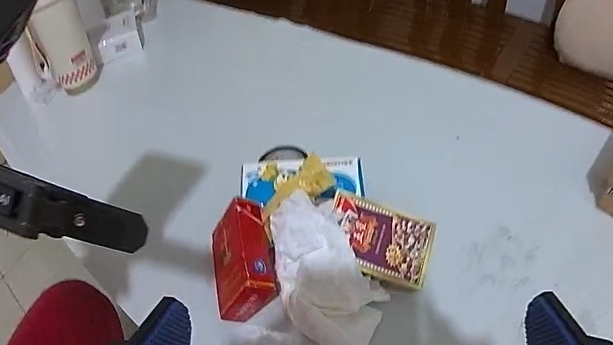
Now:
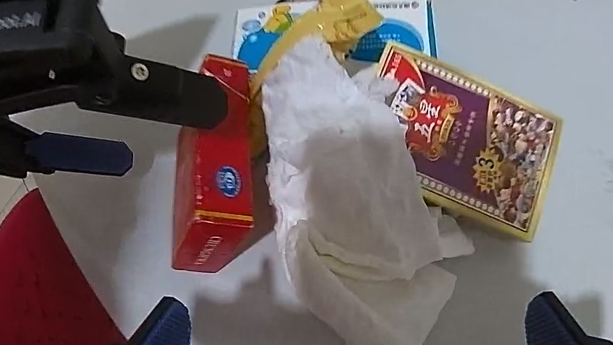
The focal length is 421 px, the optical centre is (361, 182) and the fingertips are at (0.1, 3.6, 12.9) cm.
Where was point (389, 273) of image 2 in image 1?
[346, 310]
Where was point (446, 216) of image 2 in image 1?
[374, 280]
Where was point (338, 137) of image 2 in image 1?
[315, 242]
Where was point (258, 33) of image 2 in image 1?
[257, 180]
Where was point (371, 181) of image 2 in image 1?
[333, 264]
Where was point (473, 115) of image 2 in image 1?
[384, 226]
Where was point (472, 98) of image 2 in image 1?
[383, 217]
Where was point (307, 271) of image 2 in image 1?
[302, 311]
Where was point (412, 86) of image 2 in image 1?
[351, 214]
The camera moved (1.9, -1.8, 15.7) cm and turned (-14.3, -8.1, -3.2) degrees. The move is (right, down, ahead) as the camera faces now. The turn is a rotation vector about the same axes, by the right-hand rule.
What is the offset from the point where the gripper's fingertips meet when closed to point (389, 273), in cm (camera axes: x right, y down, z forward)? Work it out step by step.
In image 1: (346, 310)
Lens distortion: small
With the camera's turn undone = (346, 310) rotated by (14.3, 8.1, 3.2) degrees = (401, 202)
Disparity in y = 202 − 273 = -71 px
Pixels from centre = 202 − 182 = 20 px
Depth = (focal length × move down − pixels from centre × move ahead) / disparity = (421 × (-1.8) − 20 × 15.7) / (-71) = (-757.8 − 314) / (-71) = -1071.8 / (-71) = 15.1 cm
Right of the camera = (x − centre x) × depth / focal length = (389 − 361) × 15.1 / 421 = 1.0 cm
Down from the camera = (y − centre y) × depth / focal length = (273 − 182) × 15.1 / 421 = 3.3 cm
Offset = (right, down, depth) − fingertips = (1.0, 3.3, 15.1) − (0.1, 3.6, 12.9) = (0.9, -0.3, 2.2) cm
Between the fingers? no
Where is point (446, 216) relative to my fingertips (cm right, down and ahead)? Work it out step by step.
In image 1: (374, 280)
Lens distortion: small
With the camera's turn undone = (374, 280) rotated by (14.3, 8.1, 3.2) degrees = (431, 176)
Disparity in y = 176 − 216 = -40 px
Pixels from centre = 176 − 182 = -6 px
Depth = (focal length × move down − pixels from centre × move ahead) / disparity = (421 × (-1.8) − (-6) × 15.7) / (-40) = (-757.8 − (-94.2)) / (-40) = -663.6 / (-40) = 16.6 cm
Right of the camera = (x − centre x) × depth / focal length = (446 − 361) × 16.6 / 421 = 3.4 cm
Down from the camera = (y − centre y) × depth / focal length = (216 − 182) × 16.6 / 421 = 1.3 cm
Offset = (right, down, depth) − fingertips = (3.4, 1.3, 16.6) − (0.1, 3.6, 12.9) = (3.3, -2.3, 3.7) cm
Between the fingers? no
